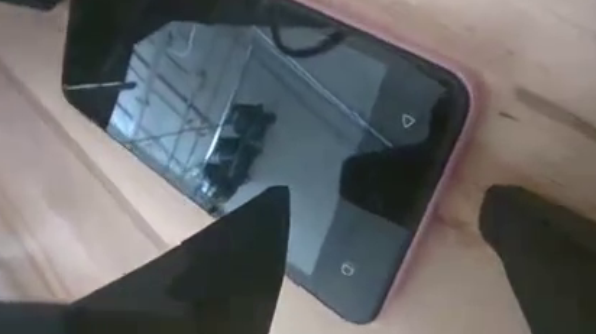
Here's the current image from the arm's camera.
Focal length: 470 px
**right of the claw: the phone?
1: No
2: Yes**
1

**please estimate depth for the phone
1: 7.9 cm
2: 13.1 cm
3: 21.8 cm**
2

